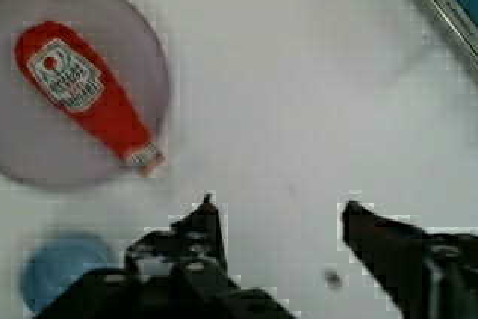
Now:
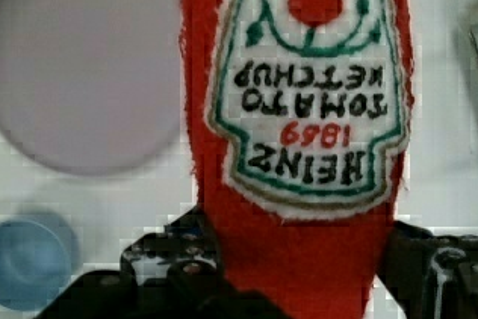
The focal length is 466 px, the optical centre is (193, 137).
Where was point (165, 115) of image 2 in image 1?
[180, 157]
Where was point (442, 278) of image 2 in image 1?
on the gripper
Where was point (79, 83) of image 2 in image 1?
[96, 157]
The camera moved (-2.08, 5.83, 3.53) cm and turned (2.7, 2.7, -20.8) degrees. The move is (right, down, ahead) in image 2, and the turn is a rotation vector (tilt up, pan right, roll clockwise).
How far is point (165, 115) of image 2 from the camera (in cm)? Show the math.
In image 1: (180, 157)
Lens distortion: small
With the camera's turn undone = (180, 157) rotated by (-2.7, -2.7, 20.8) degrees = (148, 169)
Parallax in y = 169 - 115 = 54 px
Pixels from centre = 169 - 137 = 32 px
Depth = (focal length × move down - pixels from centre × move ahead) / parallax = (466 × 5.83 - 32 × 3.53) / 54 = (2716.78 - 112.96) / 54 = 2603.82 / 54 = 48.2 cm
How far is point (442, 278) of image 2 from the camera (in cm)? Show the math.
In image 1: it moves with the camera, so can't triangulate
Estimated depth ≈ 11.6 cm
